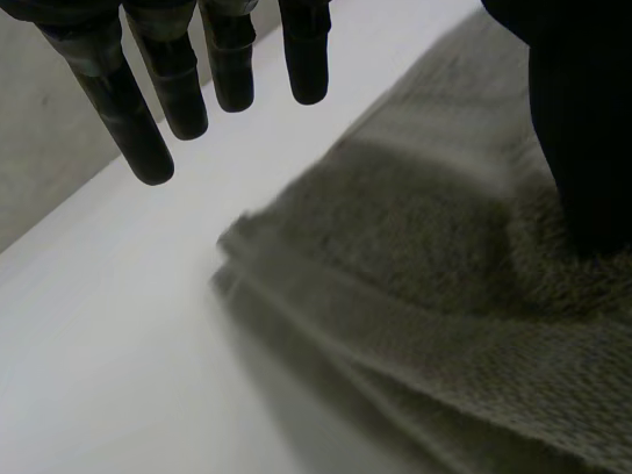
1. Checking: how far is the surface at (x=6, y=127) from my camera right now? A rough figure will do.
I'd say 54 cm.
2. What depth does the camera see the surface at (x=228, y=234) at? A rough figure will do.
Roughly 28 cm.
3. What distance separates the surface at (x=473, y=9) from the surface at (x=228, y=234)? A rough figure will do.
Approximately 25 cm.
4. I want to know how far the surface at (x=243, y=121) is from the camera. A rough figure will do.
Roughly 45 cm from the viewpoint.
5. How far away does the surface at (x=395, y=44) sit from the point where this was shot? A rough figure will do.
Roughly 38 cm.
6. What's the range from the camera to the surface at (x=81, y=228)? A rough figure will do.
47 cm or so.
